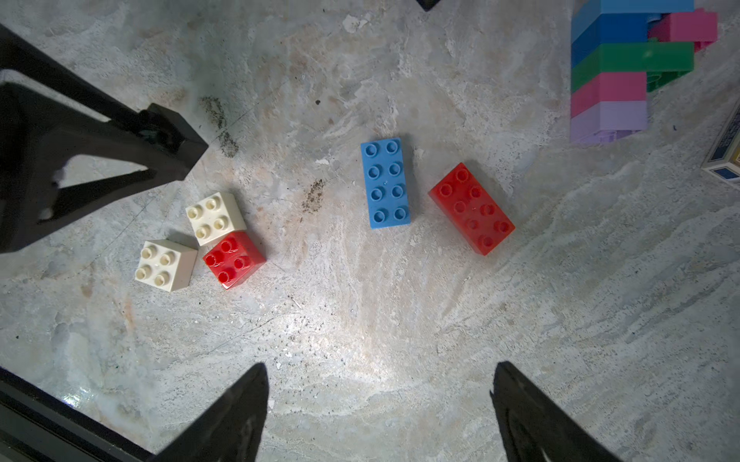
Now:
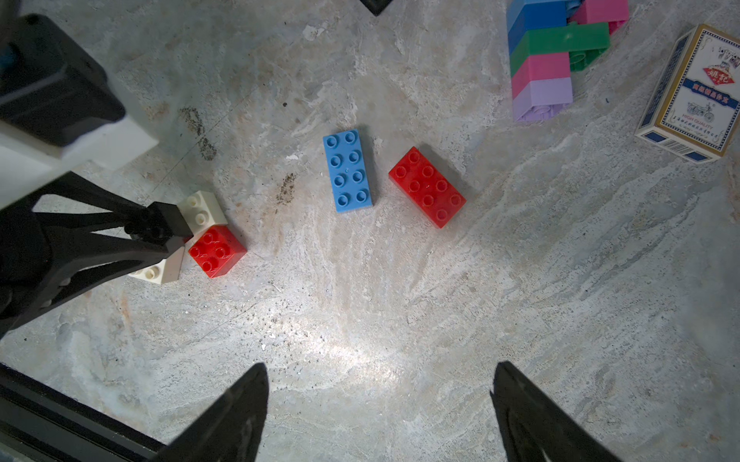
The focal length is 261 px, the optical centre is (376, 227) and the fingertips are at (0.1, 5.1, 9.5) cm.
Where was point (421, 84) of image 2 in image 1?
[471, 93]
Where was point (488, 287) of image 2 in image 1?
[527, 321]
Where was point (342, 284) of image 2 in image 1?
[368, 305]
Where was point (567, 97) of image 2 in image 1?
[642, 124]
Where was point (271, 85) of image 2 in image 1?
[304, 79]
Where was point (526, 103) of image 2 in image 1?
[592, 126]
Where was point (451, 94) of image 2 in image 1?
[503, 106]
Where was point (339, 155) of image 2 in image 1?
[379, 165]
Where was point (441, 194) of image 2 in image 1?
[489, 219]
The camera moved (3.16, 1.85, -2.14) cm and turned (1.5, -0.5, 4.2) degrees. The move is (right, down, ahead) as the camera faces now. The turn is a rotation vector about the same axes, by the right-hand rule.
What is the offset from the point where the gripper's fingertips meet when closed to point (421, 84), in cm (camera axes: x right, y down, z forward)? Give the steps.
Match in image 1: (471, 93)
Lens distortion: small
Without the rotation = (471, 93) rotated by (-1.5, 0.5, -4.2) degrees = (463, 95)
Shift in x = 463 - 421 = 42 px
Pixels from centre = 463 - 376 = 87 px
Depth = (focal length * move right - pixels from centre * move ahead) / shift = (261 * 3.16 - 87 * (-2.14)) / 42 = (824.76 - (-186.18)) / 42 = 1010.94 / 42 = 24.1 cm
Right of the camera: about 4.1 cm
Down from the camera: about -12.4 cm
Offset = (right, down, depth) - fingertips = (4.1, -12.4, 24.1) - (0.1, 5.1, 9.5) = (4.0, -17.5, 14.6) cm
Between the fingers? no
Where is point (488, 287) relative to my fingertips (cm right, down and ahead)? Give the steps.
Match in image 1: (527, 321)
Lens distortion: small
Without the rotation = (527, 321) rotated by (-1.5, 0.5, -4.2) degrees = (538, 318)
Shift in x = 538 - 488 = 50 px
Pixels from centre = 538 - 376 = 162 px
Depth = (focal length * move right - pixels from centre * move ahead) / shift = (261 * 3.16 - 162 * (-2.14)) / 50 = (824.76 - (-346.68)) / 50 = 1171.44 / 50 = 23.4 cm
Right of the camera: about 10.0 cm
Down from the camera: about 5.0 cm
Offset = (right, down, depth) - fingertips = (10.0, 5.0, 23.4) - (0.1, 5.1, 9.5) = (9.9, -0.1, 13.9) cm
Between the fingers? no
